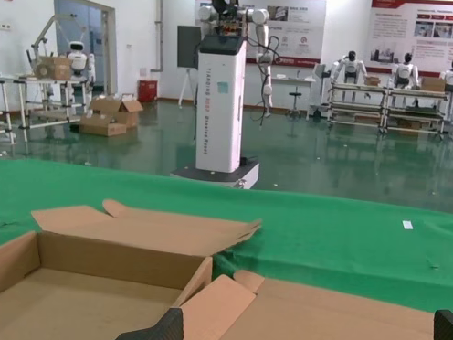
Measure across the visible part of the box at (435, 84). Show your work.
Physical size ~ 35.2 cm
Edge pixels: (421, 83), (445, 85)
Apparent size = sqrt((445 - 421)**2 + (85 - 83)**2) = 24 px
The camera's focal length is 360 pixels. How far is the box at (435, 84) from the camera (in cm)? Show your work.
Depth = focal length * physical size / apparent size = 360 * 35.2 / 24 = 528.0 cm
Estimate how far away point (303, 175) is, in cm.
360.0
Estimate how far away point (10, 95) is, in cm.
451.1
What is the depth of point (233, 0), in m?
2.556
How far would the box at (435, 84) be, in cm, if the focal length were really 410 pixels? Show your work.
Depth = focal length * physical size / apparent size = 410 * 35.2 / 24 = 601.3 cm
